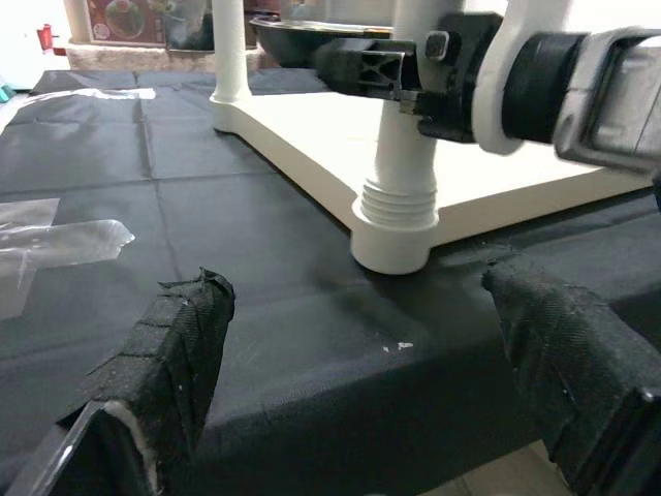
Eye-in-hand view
depth order the spot at 560,76 vs the spot at 169,26 - farther ... the spot at 169,26
the corner socket at 394,222 depth (from camera) ... 26 centimeters
the spot at 217,129 depth ... 53 centimeters
